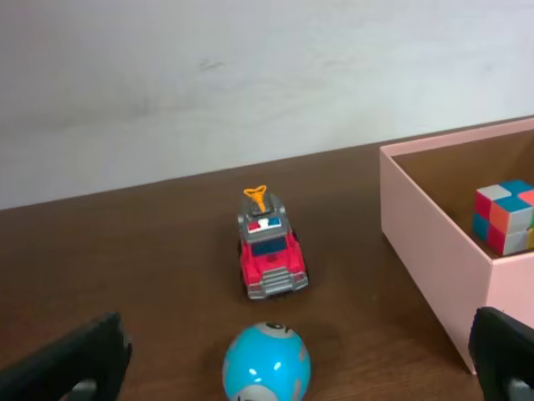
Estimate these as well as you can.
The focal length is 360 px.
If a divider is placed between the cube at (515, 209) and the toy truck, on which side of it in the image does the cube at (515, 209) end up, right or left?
Right.
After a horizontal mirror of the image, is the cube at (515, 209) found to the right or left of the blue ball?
Left.
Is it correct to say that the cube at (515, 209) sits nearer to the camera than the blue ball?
No.
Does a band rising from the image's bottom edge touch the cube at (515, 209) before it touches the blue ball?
No.
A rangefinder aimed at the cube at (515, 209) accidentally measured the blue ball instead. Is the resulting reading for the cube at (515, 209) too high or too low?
Too low.
